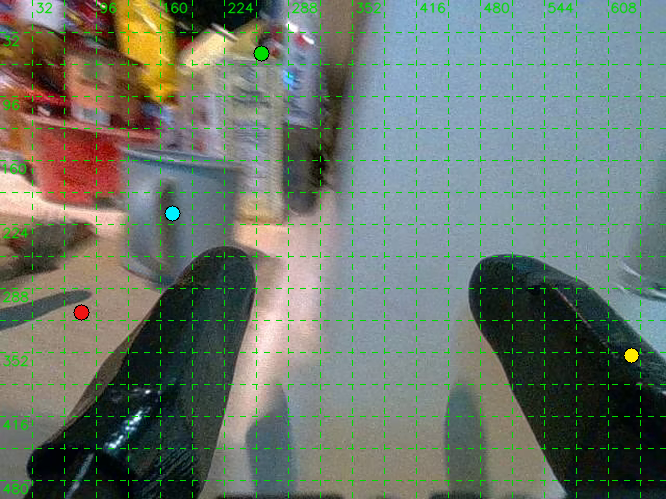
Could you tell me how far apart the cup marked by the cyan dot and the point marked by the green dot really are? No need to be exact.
26 cm
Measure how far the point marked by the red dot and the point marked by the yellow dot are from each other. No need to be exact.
23 cm
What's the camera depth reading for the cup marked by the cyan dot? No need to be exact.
25 cm
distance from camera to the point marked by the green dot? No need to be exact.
44 cm
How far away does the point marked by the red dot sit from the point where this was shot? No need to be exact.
21 cm
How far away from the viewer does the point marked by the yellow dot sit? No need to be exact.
6 cm
